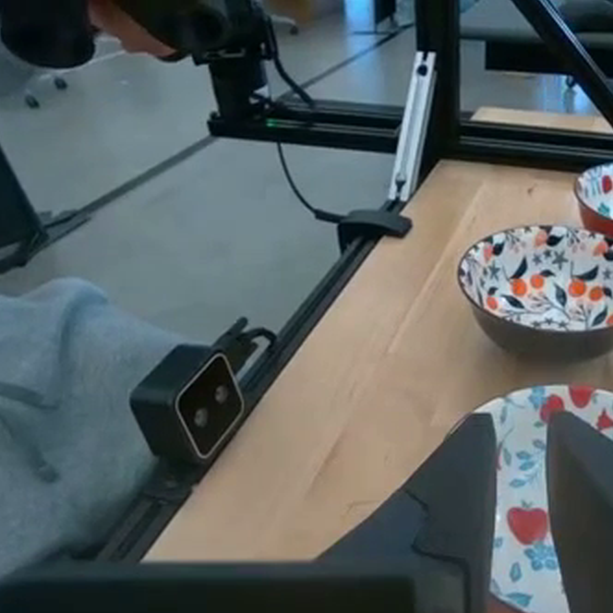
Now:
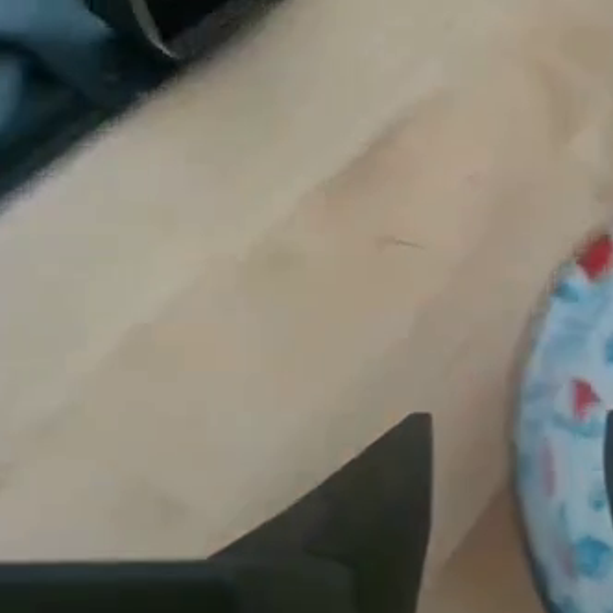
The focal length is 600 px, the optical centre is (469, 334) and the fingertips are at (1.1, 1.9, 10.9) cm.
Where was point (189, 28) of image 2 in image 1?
[216, 442]
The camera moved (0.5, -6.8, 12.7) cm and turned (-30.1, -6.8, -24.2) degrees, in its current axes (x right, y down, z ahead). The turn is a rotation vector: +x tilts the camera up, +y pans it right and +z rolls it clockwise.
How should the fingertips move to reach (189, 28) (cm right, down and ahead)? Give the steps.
In image 1: (216, 442)
Lens distortion: small
With the camera's turn undone = (216, 442) rotated by (30.1, 6.8, 24.2) degrees = (324, 21)
Shift in x = 324 - 189 = 135 px
Pixels from centre = 324 - 469 = -145 px
Depth = (focal length * move right - pixels from centre * move ahead) / shift = (600 * 0.5 - (-145) * 12.7) / 135 = (300 - (-1841.5)) / 135 = 2141.5 / 135 = 15.9 cm
Right of the camera = (x - centre x) * depth / focal length = (189 - 469) * 15.9 / 600 = -7.4 cm
Down from the camera = (y - centre y) * depth / focal length = (28 - 334) * 15.9 / 600 = -8.1 cm
Offset = (right, down, depth) - fingertips = (-7.4, -8.1, 15.9) - (1.1, 1.9, 10.9) = (-8.5, -10.0, 5.0) cm
Would closing now pinch that exact spot? no
